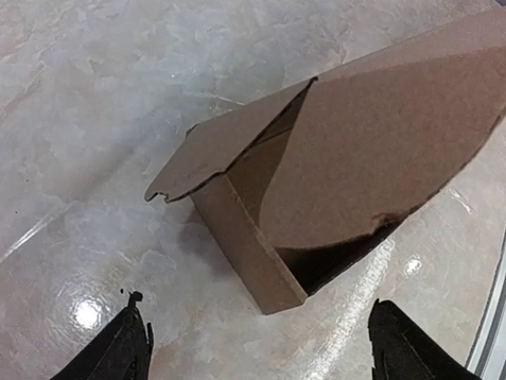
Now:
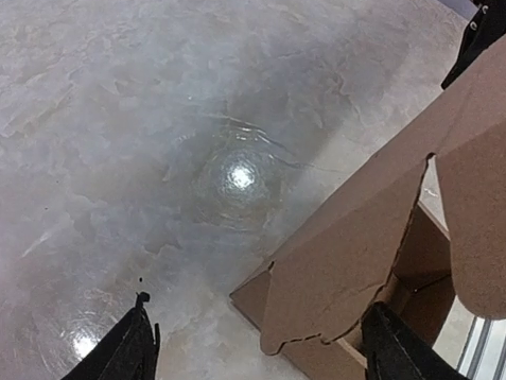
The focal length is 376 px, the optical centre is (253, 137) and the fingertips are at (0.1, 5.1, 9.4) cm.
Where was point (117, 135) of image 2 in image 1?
[92, 122]
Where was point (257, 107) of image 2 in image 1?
[250, 84]
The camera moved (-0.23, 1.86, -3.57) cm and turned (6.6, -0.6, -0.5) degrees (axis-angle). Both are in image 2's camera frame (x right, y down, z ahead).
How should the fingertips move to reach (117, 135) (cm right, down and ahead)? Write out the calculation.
Same point in image 1: (92, 122)
Lens distortion: large, but it has little effect on this depth
Corrected for the turn = (92, 122) rotated by (-6.6, 0.6, 0.5) degrees = (96, 164)
Shift in y = 164 - 135 = 29 px
Pixels from centre = 164 - 137 = 27 px
Depth = (focal length × move down - pixels from centre × move ahead) / shift = (376 × 1.86 - 27 × (-3.57)) / 29 = (699.36 - (-96.39)) / 29 = 795.75 / 29 = 27.4 cm
Right of the camera ≈ -10.4 cm
Down from the camera ≈ -0.2 cm
From the fingertips = (right, down, depth) - fingertips = (-10.4, -0.2, 27.4) - (0.1, 5.1, 9.4) = (-10.5, -5.3, 18.0) cm
Between the fingers? no
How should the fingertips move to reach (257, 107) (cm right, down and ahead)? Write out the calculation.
Same point in image 1: (250, 84)
Lens distortion: small
Corrected for the turn = (250, 84) rotated by (-6.6, 0.6, 0.5) degrees = (254, 128)
Shift in y = 128 - 107 = 21 px
Pixels from centre = 128 - 137 = -9 px
Depth = (focal length × move down - pixels from centre × move ahead) / shift = (376 × 1.86 - (-9) × (-3.57)) / 21 = (699.36 - 32.13) / 21 = 667.23 / 21 = 31.8 cm
Right of the camera = (x - centre x) × depth / focal length = (257 - 253) × 31.8 / 376 = 0.3 cm
Down from the camera = (y - centre y) × depth / focal length = (107 - 137) × 31.8 / 376 = -2.5 cm
From the fingertips = (right, down, depth) - fingertips = (0.3, -2.5, 31.8) - (0.1, 5.1, 9.4) = (0.2, -7.6, 22.4) cm
Between the fingers? no
